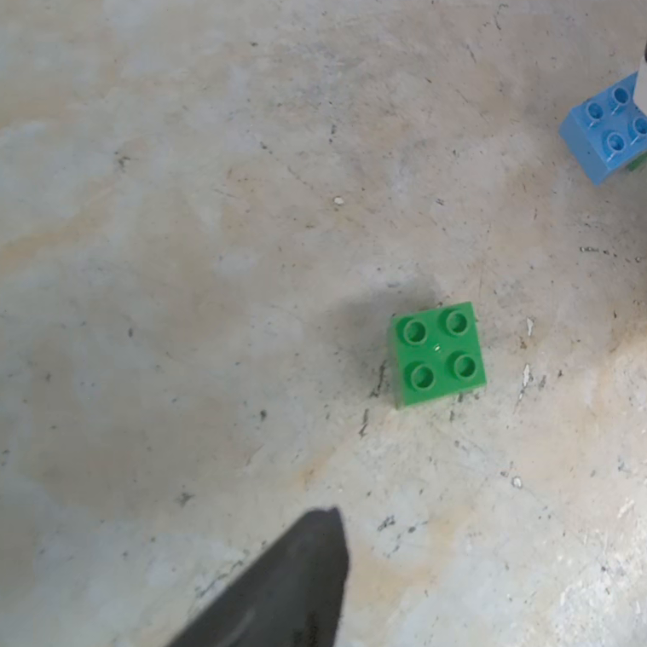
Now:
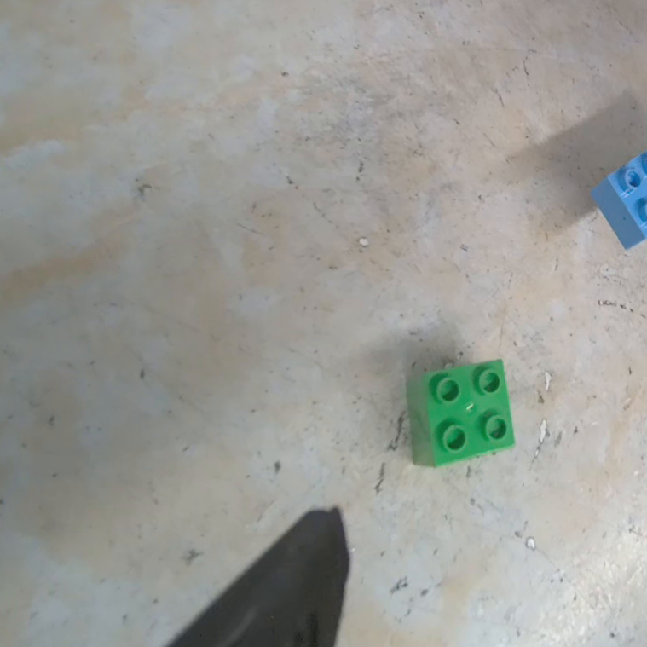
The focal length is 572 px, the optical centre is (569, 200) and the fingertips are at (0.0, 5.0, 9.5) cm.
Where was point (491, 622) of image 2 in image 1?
[480, 557]
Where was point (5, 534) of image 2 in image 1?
[12, 480]
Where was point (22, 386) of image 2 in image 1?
[20, 347]
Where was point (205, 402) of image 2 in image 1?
[192, 357]
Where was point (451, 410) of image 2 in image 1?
[419, 351]
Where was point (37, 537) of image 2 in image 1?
[41, 483]
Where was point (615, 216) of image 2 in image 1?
[583, 158]
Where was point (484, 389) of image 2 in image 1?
[452, 330]
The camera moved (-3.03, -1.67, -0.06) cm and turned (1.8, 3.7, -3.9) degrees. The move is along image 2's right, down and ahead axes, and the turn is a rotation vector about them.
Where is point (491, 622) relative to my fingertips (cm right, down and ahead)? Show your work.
In image 1: (480, 557)
Lens distortion: small
Corrected for the turn = (480, 557) rotated by (-1.8, -3.7, 3.9) degrees = (414, 579)
Disparity in x = 414 - 491 = -77 px
Pixels from centre = 414 - 569 = -155 px
Depth = (focal length * move right - pixels from centre * move ahead) / disparity = (572 * (-3.03) - (-155) * (-0.06)) / (-77) = (-1733.16 - 9.3) / (-77) = -1742.46 / (-77) = 22.6 cm
Right of the camera ≈ -3.1 cm
Down from the camera ≈ 15.6 cm
Offset = (right, down, depth) - fingertips = (-3.1, 15.6, 22.6) - (0.0, 5.0, 9.5) = (-3.1, 10.6, 13.1) cm
Between the fingers? no
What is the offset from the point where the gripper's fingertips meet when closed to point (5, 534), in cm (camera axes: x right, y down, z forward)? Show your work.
In image 1: (12, 480)
Lens distortion: small
Corrected for the turn = (12, 480) rotated by (-1.8, -3.7, 3.9) degrees = (-95, 480)
Disparity in x = -95 - 5 = -100 px
Pixels from centre = -95 - 569 = -664 px
Depth = (focal length * move right - pixels from centre * move ahead) / disparity = (572 * (-3.03) - (-664) * (-0.06)) / (-100) = (-1733.16 - 39.84) / (-100) = -1773 / (-100) = 17.7 cm
Right of the camera ≈ -17.6 cm
Down from the camera ≈ 9.6 cm
Offset = (right, down, depth) - fingertips = (-17.6, 9.6, 17.7) - (0.0, 5.0, 9.5) = (-17.6, 4.6, 8.2) cm
Between the fingers? no
